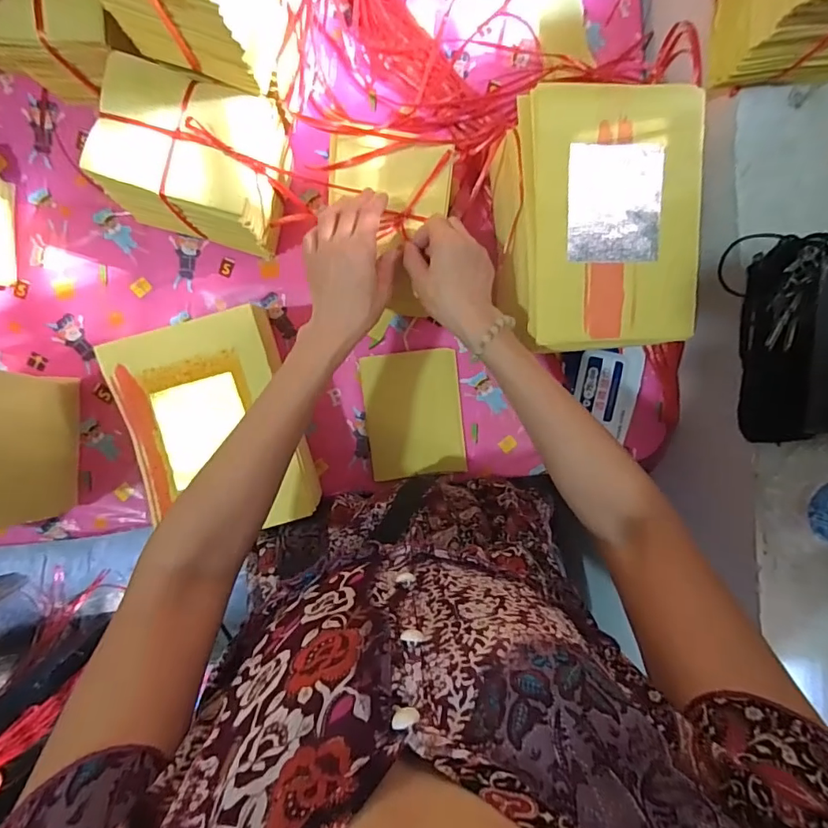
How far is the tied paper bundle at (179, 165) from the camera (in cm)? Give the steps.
Edge pixels: (81, 150), (279, 206)
Real size ≈ 22.5 cm
Size in the image = √((279 - 81)² + (206 - 150)²) = 206 px
Focal length ≈ 500 px
Depth = focal length × real size / size in the image = 500 × 22.5 / 206 = 54.6 cm
